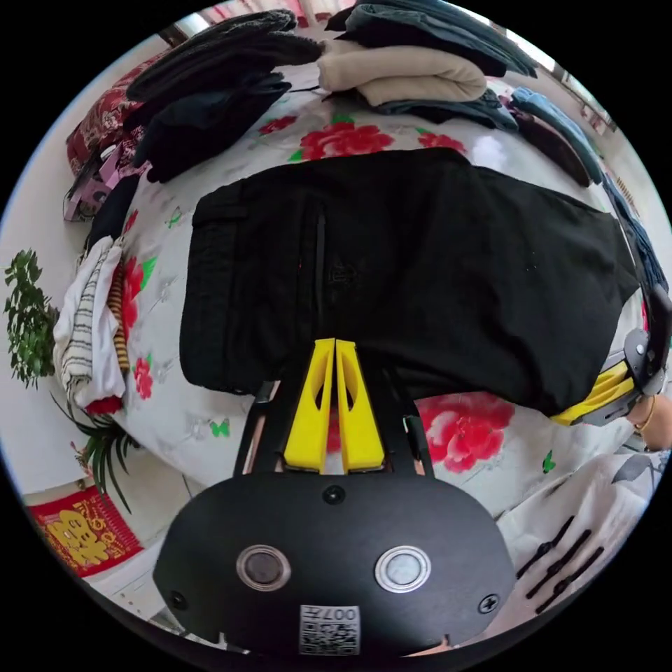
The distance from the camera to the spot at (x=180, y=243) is 21 cm.
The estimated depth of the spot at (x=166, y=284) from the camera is 21 cm.
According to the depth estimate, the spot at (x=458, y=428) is 16 cm from the camera.
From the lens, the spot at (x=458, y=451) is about 16 cm away.
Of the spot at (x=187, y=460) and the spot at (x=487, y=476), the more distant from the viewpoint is the spot at (x=187, y=460).
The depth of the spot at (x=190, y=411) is 20 cm.
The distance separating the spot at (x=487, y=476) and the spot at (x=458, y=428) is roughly 8 cm.
